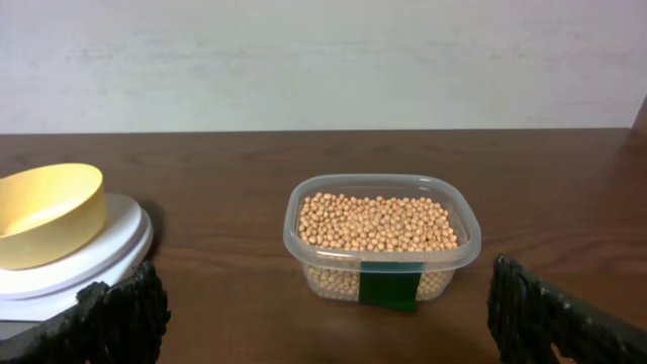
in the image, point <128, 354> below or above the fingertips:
below
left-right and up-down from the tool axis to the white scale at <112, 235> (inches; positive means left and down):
8.0, 4.3
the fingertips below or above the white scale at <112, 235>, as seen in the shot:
below
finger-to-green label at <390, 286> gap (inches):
7.4
